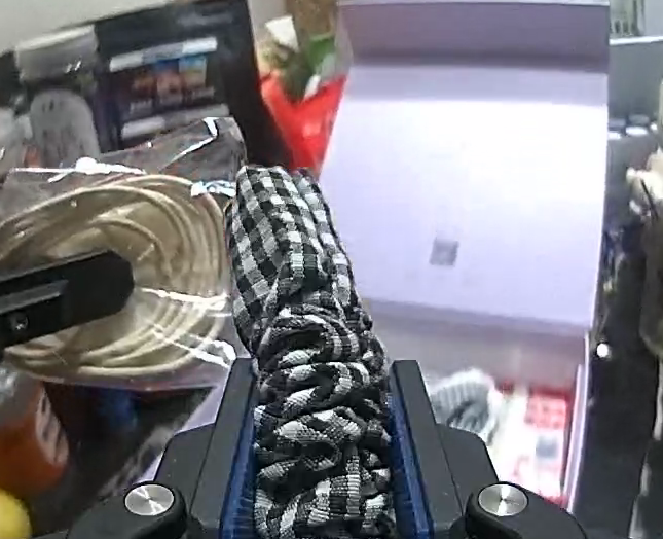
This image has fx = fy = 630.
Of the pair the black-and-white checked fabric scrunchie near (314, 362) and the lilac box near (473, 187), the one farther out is the lilac box.
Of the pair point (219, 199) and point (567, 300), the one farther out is point (567, 300).
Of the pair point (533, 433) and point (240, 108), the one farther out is point (240, 108).
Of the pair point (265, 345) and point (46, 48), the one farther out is point (46, 48).
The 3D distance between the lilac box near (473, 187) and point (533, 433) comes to 18 centimeters.
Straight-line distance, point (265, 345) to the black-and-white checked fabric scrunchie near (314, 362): 1 centimeter.
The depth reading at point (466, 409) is 35 centimeters.
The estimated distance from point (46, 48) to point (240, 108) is 17 centimeters.
